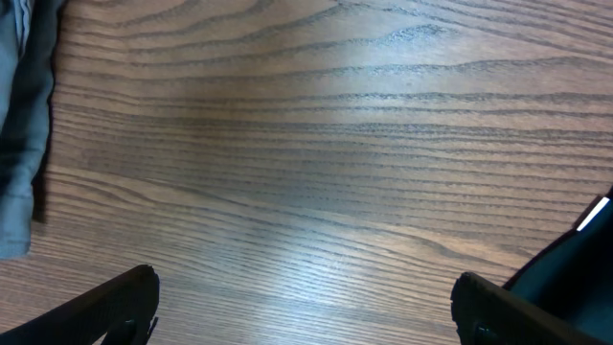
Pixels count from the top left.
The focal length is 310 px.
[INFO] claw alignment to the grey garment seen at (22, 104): 16cm left, 3cm up
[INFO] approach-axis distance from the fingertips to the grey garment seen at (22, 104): 10cm
